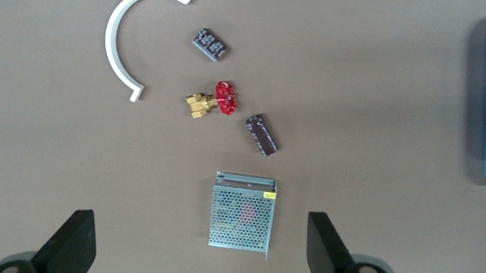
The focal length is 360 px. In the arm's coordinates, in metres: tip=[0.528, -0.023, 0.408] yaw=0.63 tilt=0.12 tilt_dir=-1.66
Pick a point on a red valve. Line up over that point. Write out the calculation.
Red valve: pixel (225, 95)
Where the gripper would land: (237, 87)
Gap right in the image: about -0.018 m
Gap up in the image: about -0.006 m
Image right, in the arm's axes = (cos(yaw), sin(yaw)) = (cos(0.63), sin(0.63)) = (0.808, 0.589)
Image up, in the arm's axes = (-sin(yaw), cos(yaw)) = (-0.589, 0.808)
Move = gap right * image right + gap up * image up = -0.018 * (0.808, 0.589) + (-0.006) * (-0.589, 0.808) = (-0.011, -0.015) m
Target = tip + move = (0.528, -0.023) + (-0.011, -0.015) = (0.517, -0.038) m
Distance to move = sqrt((-0.011)^2 + (-0.015)^2) = 0.019 m
Lined up before the move (within 0.02 m)? 0.019 < 0.02, so yes
